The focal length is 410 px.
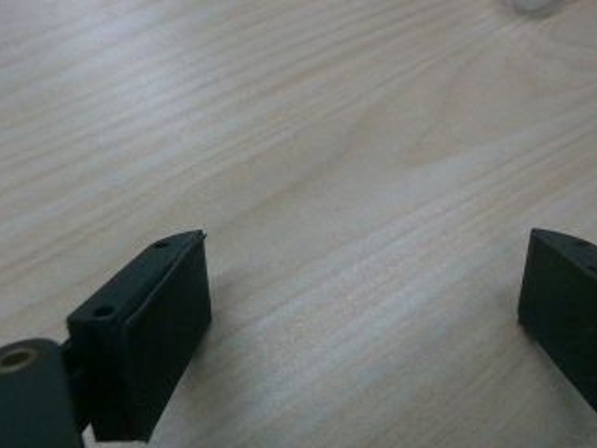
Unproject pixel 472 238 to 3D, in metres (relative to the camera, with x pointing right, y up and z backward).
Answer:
(0.051, -0.004, -0.113)

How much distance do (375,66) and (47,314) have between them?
13.0cm

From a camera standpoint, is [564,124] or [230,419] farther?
[564,124]

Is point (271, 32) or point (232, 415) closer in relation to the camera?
point (232, 415)

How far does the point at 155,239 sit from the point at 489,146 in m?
0.108

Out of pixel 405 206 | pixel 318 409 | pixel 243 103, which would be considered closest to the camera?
pixel 318 409

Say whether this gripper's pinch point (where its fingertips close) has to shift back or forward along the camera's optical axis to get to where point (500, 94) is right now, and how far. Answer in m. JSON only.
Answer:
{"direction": "forward", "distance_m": 0.027}

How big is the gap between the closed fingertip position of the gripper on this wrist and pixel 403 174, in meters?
0.030

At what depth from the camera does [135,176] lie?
130 millimetres

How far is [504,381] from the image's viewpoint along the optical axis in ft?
0.311

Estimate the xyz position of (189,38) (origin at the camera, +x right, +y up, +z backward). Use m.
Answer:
(-0.042, 0.072, -0.160)

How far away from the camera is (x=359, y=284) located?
109 millimetres

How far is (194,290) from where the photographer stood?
85mm

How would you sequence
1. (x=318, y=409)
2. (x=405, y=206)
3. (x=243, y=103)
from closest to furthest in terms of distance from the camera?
(x=318, y=409)
(x=405, y=206)
(x=243, y=103)

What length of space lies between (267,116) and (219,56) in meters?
0.036

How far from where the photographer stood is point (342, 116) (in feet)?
0.451

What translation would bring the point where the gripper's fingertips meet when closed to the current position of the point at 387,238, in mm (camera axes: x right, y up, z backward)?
(6, 4, -3)

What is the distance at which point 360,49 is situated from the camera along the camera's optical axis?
153 millimetres

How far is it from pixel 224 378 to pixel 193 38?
126 mm

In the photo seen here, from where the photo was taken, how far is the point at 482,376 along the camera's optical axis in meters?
0.096

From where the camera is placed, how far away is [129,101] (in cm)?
14.5

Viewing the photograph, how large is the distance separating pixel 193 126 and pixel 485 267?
0.103 meters

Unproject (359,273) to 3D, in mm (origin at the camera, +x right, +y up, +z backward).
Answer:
(17, -14, -111)

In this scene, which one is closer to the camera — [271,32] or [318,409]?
[318,409]

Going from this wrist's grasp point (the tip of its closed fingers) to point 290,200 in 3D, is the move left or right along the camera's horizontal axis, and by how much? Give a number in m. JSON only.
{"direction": "left", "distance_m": 0.022}

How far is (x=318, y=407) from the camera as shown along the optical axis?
0.095 m
